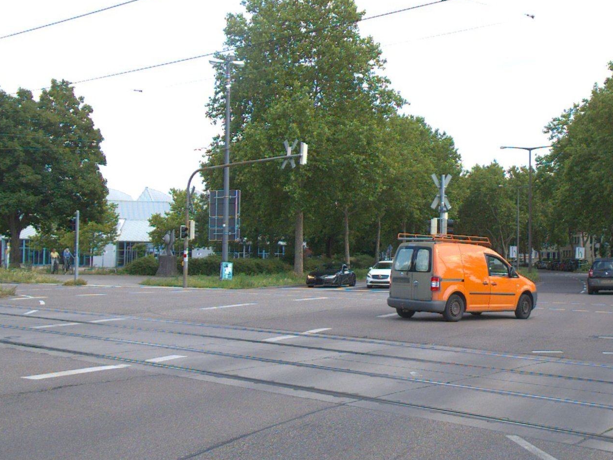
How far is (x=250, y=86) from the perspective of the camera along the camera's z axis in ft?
158

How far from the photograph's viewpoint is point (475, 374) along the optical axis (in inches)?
407

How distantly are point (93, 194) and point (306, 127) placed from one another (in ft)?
54.8

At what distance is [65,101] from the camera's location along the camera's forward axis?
57.3 m

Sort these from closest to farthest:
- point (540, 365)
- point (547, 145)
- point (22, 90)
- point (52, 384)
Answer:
point (52, 384)
point (540, 365)
point (22, 90)
point (547, 145)

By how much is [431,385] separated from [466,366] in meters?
1.84

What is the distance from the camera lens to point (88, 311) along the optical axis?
2080 cm

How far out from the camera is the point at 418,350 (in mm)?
12962

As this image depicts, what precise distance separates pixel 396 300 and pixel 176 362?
25.7ft

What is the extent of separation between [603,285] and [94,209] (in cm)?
3721

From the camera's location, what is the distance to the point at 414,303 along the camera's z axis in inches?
697

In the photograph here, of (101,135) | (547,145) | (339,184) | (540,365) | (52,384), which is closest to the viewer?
(52,384)

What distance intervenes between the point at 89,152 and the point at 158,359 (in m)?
48.8

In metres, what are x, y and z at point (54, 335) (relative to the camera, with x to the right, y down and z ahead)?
(-4.62, 1.84, 14.75)

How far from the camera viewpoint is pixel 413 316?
62.9 feet

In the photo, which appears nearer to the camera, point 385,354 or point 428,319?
point 385,354

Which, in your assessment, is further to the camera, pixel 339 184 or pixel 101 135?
pixel 101 135

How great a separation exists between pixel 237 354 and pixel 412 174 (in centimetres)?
5113

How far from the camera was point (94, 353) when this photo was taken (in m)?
12.2

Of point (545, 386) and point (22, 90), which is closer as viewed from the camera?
point (545, 386)

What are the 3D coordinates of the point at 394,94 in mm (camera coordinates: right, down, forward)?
(5698, -8374, 50985)

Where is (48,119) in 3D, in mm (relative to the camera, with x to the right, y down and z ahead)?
(-17147, -7035, 53854)

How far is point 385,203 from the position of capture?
232 feet
